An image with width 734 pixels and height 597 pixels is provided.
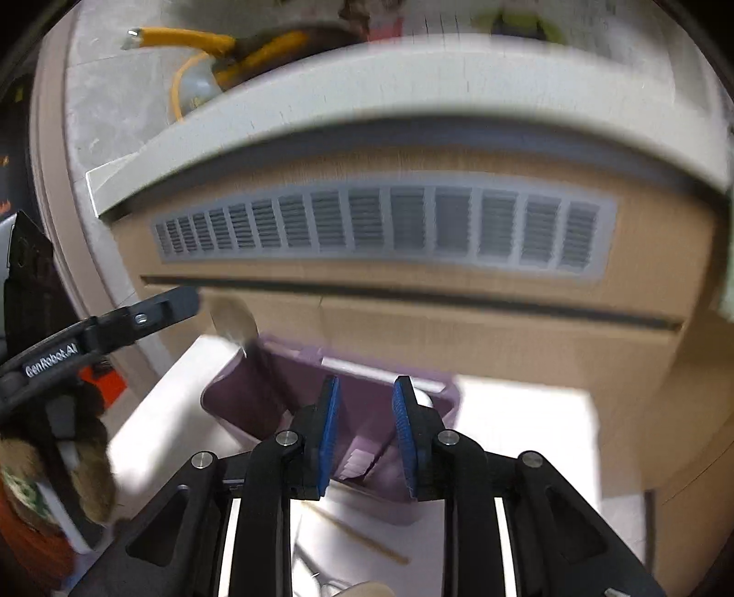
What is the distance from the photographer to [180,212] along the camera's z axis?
1.046 ft

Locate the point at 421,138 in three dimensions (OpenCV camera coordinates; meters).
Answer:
(0.045, -0.138, 0.191)

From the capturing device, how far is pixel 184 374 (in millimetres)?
369

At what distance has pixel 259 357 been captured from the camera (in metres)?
0.24

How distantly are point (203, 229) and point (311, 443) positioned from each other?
34.7cm

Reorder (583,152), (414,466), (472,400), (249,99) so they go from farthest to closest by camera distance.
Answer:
1. (472,400)
2. (249,99)
3. (583,152)
4. (414,466)

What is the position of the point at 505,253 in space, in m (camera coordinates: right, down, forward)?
(0.122, -0.051, 0.220)

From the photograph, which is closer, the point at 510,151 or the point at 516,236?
the point at 510,151

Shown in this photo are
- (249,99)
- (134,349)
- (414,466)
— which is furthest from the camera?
(134,349)

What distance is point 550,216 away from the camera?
18.7 cm

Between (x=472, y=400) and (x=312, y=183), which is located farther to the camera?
(x=472, y=400)

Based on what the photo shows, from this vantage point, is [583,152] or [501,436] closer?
[583,152]

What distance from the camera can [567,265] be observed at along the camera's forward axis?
0.20 metres

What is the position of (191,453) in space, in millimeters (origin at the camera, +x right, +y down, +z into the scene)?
(-205, 167, 257)

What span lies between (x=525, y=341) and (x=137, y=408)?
537 millimetres

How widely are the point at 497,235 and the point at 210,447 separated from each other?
37.0 centimetres

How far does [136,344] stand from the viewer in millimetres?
494

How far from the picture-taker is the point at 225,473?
65 millimetres

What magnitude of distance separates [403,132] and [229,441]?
35.6cm

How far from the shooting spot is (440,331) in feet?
0.97

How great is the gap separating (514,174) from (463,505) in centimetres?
22.2

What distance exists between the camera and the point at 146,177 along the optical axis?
10.64 inches

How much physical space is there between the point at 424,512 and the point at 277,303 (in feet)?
0.97
